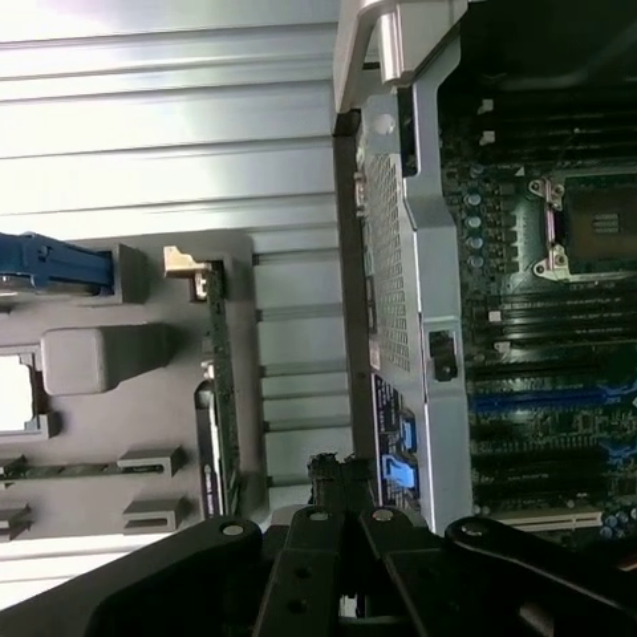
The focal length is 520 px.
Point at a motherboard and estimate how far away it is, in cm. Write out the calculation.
Pixel: (591, 199)
Edge pixels: (587, 91), (590, 539)
Size in pixels = sqrt((590 - 587)^2 + (539 - 91)^2) = 448 px
Actual size: about 30.5 cm
Distance = focal length * actual size / size in pixels = 520 * 30.5 / 448 = 35.4 cm
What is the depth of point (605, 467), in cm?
35.8
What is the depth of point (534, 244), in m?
0.351
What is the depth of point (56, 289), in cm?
27.5
